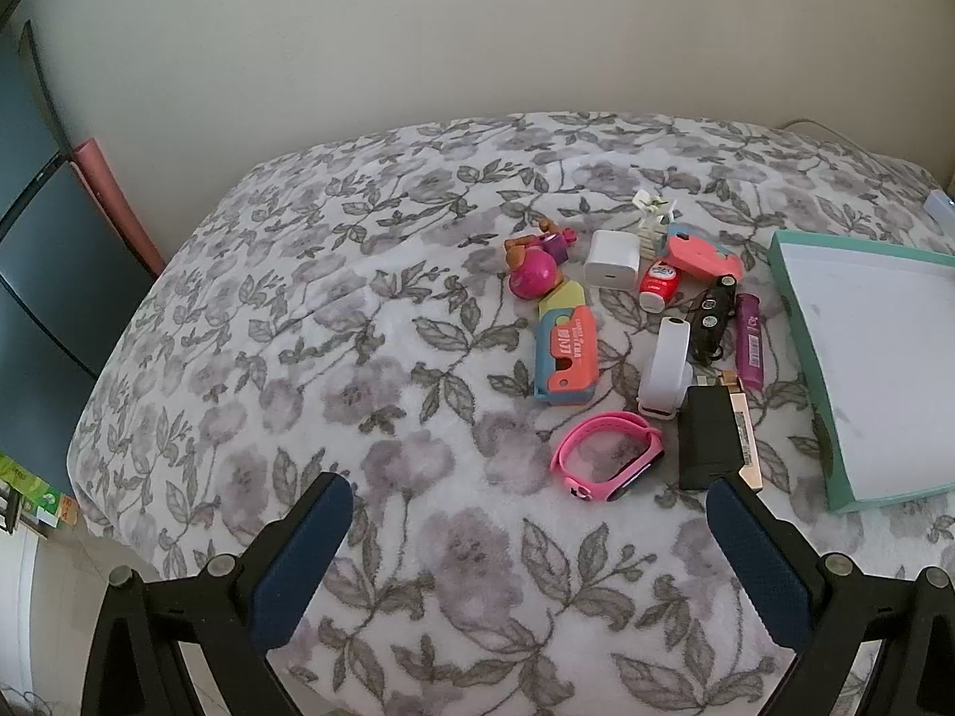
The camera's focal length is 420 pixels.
the white charger at (610,265) depth (centimetres) ... 30.8
the purple lighter at (750,339) distance from viewpoint (centimetres) ... 27.0
width (the white charger at (610,265)) (centimetres) ... 4.0
